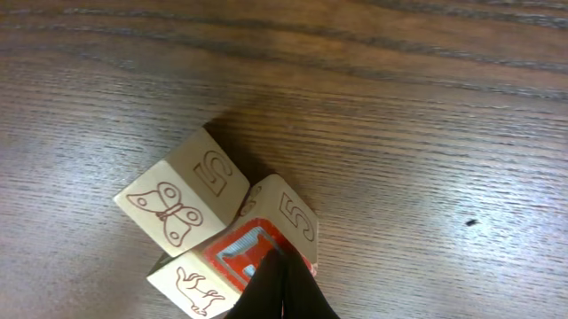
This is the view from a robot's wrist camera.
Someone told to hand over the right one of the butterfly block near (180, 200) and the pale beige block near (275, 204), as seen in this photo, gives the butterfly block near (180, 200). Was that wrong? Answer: Yes.
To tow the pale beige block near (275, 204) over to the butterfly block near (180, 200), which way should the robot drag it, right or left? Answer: Left.
